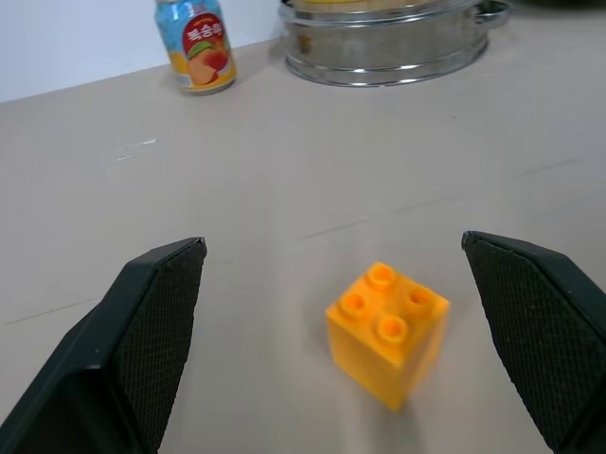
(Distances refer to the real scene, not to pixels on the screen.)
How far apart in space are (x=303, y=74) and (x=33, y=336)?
0.344 m

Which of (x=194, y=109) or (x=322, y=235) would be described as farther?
(x=194, y=109)

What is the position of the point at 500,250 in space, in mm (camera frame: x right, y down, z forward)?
(45, 5, 84)

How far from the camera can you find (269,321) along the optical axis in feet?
0.606

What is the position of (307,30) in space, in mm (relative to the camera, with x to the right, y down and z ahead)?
(4, -199, 372)

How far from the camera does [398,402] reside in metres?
0.143

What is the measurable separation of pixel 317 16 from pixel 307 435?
0.351 metres

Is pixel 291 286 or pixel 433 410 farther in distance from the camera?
pixel 291 286

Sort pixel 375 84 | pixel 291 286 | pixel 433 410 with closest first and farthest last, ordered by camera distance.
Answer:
1. pixel 433 410
2. pixel 291 286
3. pixel 375 84

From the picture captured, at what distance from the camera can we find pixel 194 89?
0.405 metres

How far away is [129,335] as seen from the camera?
2.37 inches

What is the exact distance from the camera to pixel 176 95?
435mm

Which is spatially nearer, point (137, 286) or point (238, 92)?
point (137, 286)

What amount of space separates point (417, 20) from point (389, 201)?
7.65 inches

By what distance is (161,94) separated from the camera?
442mm

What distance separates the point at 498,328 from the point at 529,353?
0.012m

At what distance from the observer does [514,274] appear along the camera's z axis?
0.257ft

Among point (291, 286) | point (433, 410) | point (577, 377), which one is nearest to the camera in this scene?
point (577, 377)

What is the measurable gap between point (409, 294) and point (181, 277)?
0.088m

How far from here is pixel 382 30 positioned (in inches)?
13.31

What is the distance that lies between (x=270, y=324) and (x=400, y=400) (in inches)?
2.74

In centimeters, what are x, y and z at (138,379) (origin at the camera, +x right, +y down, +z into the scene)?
(-2.8, 2.6, 6.2)

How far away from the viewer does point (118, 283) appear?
0.070m
